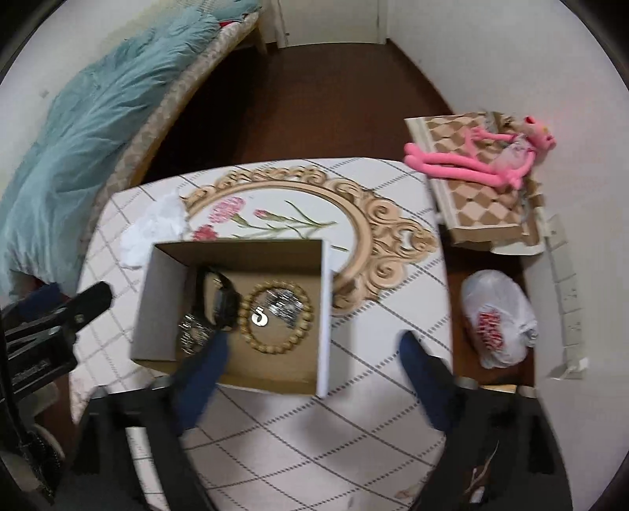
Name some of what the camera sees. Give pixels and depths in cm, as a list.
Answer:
- toy [480, 157]: 55.6 cm
- box [157, 283]: 21.2 cm

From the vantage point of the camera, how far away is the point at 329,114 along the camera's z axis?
980 millimetres

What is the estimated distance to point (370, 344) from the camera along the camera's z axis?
223 mm

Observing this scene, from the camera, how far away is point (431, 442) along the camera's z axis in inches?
6.99

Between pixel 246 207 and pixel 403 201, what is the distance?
19.6cm

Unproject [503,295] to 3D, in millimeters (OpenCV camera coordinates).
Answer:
(516, 75, 502)

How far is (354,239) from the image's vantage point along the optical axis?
263 mm

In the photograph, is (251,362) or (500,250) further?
(500,250)

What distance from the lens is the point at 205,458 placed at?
0.19m

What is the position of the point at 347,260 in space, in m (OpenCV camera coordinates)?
(0.037, -0.008, 0.255)

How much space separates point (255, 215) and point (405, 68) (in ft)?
5.70

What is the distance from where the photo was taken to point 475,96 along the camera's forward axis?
63.0 centimetres

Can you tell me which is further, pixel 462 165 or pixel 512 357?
pixel 462 165

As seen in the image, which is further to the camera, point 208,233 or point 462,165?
point 462,165

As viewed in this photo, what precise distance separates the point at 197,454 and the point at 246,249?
24.2 centimetres

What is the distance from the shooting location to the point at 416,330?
0.22 metres

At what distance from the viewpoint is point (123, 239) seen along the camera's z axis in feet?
0.97

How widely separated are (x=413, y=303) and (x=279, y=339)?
14.1 cm
